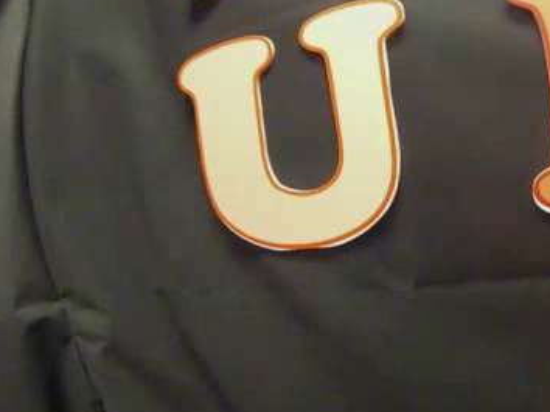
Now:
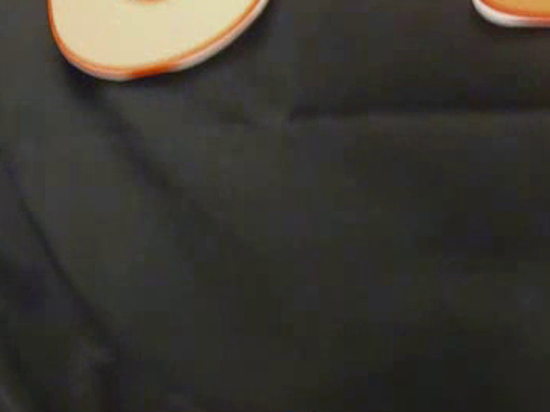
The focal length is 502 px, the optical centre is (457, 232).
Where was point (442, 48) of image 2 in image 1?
[516, 234]
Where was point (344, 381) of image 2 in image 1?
out of view
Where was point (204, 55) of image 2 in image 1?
[348, 239]
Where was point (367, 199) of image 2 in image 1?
[474, 339]
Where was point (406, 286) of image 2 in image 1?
[504, 398]
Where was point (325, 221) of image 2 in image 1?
[444, 355]
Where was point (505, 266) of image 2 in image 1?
out of view
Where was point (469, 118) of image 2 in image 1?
[541, 281]
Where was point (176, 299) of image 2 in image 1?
out of view
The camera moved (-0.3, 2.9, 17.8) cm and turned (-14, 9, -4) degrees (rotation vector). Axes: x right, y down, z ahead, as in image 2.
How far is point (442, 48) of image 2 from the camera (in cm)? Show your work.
In image 1: (516, 234)
Lens distortion: too large to triangulate
Depth ≈ 34.7 cm
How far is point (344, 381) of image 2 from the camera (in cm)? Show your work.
In image 1: out of view, so can't triangulate
Depth ≈ 48.9 cm
